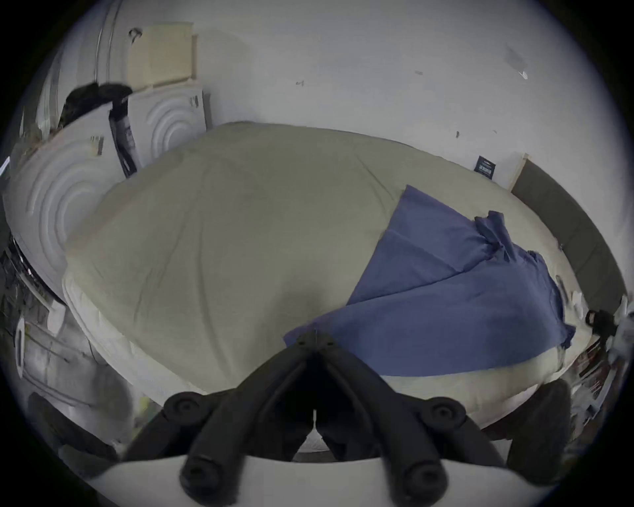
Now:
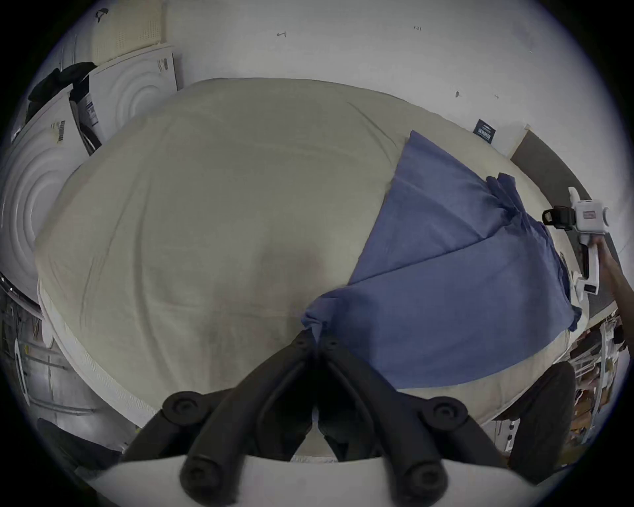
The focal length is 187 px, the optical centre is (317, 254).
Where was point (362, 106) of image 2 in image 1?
[368, 160]
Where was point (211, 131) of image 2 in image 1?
[245, 179]
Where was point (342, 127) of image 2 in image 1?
[350, 183]
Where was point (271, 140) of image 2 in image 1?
[294, 194]
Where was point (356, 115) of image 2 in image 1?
[362, 169]
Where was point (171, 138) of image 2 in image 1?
[210, 179]
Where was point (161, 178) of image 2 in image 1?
[207, 214]
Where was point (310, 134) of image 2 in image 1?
[324, 190]
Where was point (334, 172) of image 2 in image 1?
[342, 223]
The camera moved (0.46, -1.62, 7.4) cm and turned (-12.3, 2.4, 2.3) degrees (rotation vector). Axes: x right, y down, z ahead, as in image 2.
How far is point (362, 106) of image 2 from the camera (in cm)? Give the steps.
Match in image 1: (368, 160)
Lens distortion: too large to triangulate
Depth ≈ 40.1 cm
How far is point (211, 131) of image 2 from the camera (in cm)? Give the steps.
Match in image 1: (245, 179)
Lens distortion: too large to triangulate
Depth ≈ 24.4 cm
